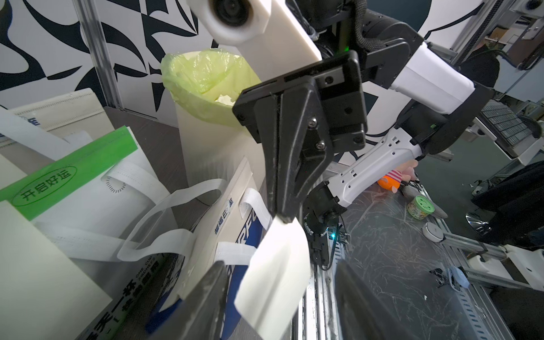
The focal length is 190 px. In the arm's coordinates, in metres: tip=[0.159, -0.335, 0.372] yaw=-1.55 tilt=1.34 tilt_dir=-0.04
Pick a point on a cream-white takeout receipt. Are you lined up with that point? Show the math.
Cream-white takeout receipt: pixel (273, 274)
Going straight down, the gripper lands at: (276, 272)
Error right in the picture ≈ -0.001 m
Error up in the picture ≈ 0.000 m
Picture right, in the arm's axes = (cos(yaw), sin(yaw)) = (cos(-1.55), sin(-1.55)) = (0.021, -1.000)
Picture up, in the arm's axes = (-sin(yaw), cos(yaw)) = (1.000, 0.021)
Move = error right * picture right + error up * picture up = -0.001 * (0.021, -1.000) + 0.000 * (1.000, 0.021) = (0.000, 0.001) m
Target = tip + move = (0.159, -0.335) + (0.000, 0.001) = (0.159, -0.334) m
Distance to move = sqrt(0.000^2 + 0.001^2) = 0.001 m
Lined up (within 0.02 m)? 0.001 < 0.02, so yes
